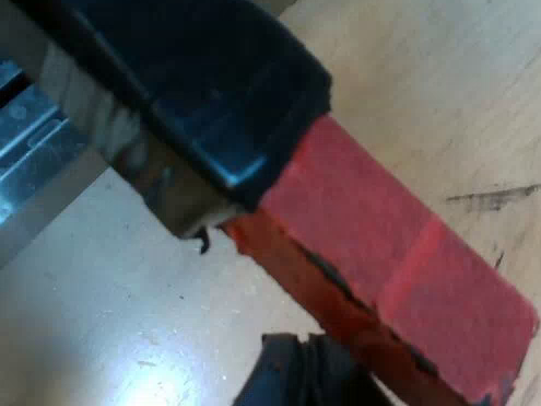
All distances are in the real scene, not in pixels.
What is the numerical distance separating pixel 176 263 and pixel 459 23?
0.249m

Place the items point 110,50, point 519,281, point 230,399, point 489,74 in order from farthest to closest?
1. point 489,74
2. point 519,281
3. point 230,399
4. point 110,50

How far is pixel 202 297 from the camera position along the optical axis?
0.965 feet

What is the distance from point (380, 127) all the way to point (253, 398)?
294 millimetres

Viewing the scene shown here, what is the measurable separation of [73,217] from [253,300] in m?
0.086

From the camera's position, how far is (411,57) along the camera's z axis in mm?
395

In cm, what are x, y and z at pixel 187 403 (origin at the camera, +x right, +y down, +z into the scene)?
(-3.5, 8.4, 27.6)

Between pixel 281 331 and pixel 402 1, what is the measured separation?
0.731 feet

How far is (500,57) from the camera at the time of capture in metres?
0.427

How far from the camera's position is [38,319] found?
10.43 inches

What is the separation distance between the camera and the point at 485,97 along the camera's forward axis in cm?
40.9

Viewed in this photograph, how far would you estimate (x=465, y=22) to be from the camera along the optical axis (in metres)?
0.424

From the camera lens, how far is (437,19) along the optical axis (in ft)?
1.363

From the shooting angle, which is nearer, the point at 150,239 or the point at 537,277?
the point at 150,239

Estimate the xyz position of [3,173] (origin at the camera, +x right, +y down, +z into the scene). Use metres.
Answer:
(-0.088, -0.010, 0.226)

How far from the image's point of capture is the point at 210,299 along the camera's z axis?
0.295 m

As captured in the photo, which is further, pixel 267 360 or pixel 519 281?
pixel 519 281

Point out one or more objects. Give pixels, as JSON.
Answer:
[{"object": "dark handle", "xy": [179, 59]}]
